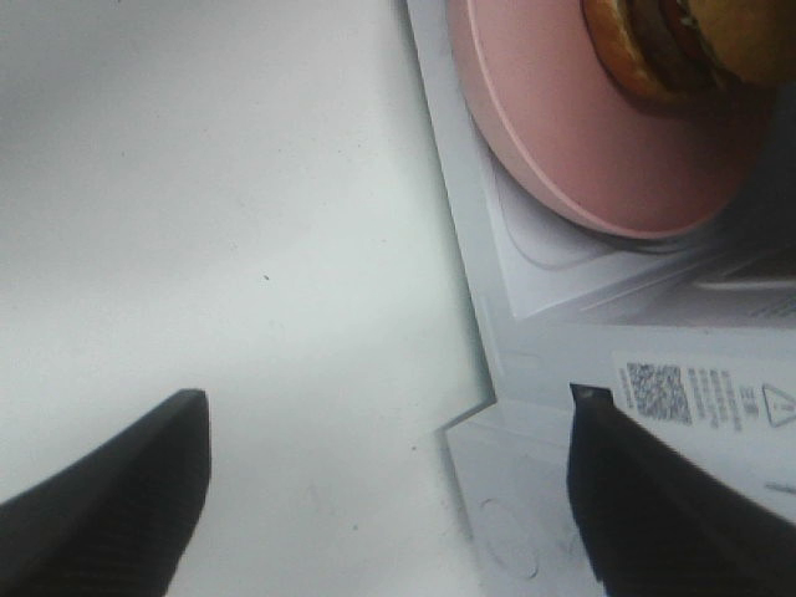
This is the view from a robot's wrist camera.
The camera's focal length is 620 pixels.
If you stood in front of the camera facing into its lens, which hand would be on the side of the burger seen at x=669, y=50: left or right?
Answer:
left
Would rotating the camera to the left push the microwave seen at x=626, y=467 further from the centre of view?
Answer:
yes
